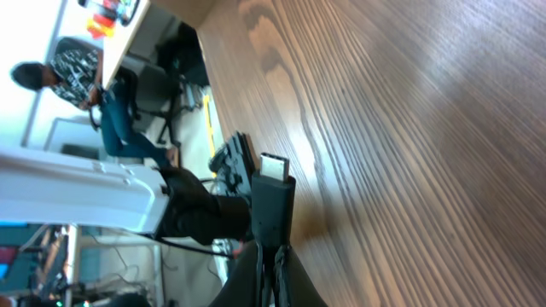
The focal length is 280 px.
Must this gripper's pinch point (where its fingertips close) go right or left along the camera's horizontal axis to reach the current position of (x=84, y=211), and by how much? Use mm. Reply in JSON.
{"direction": "left", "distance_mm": 172}

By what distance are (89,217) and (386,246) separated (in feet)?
0.961

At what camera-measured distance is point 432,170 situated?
0.864 feet

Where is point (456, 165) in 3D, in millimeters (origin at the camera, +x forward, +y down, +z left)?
(249, 12, -169)

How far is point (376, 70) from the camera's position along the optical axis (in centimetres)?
32.5

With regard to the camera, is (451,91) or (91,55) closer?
(451,91)

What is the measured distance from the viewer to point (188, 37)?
6.798 feet

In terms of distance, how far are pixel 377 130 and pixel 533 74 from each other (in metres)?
0.134

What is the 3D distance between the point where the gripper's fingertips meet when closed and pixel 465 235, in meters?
0.222

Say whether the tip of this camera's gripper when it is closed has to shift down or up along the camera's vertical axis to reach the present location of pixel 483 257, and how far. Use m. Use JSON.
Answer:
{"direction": "down", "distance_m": 0.051}

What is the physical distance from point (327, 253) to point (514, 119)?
224 mm

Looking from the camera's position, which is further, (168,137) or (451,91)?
(168,137)

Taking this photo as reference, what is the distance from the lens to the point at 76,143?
115.61 inches

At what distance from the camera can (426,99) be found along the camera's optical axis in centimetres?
27.9

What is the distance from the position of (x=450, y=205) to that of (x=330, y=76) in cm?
21.3

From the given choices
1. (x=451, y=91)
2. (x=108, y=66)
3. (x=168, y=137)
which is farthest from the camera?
(x=168, y=137)

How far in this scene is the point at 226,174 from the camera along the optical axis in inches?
18.17

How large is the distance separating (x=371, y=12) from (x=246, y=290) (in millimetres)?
374

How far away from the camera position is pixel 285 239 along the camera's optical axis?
87 mm

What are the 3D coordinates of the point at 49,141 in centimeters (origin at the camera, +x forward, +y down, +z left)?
(284.4, -11.2, 228.7)

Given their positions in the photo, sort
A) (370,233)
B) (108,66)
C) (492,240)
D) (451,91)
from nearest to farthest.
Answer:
(492,240) → (451,91) → (370,233) → (108,66)

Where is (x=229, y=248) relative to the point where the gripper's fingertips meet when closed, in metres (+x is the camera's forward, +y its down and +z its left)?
(0.285, 0.097, 0.055)

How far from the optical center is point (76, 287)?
1.209 metres

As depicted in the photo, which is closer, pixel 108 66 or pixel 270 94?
pixel 270 94

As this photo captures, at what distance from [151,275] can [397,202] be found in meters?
2.450

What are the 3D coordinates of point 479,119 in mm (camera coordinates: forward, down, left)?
(244, -29, -186)

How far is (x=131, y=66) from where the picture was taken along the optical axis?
2187 millimetres
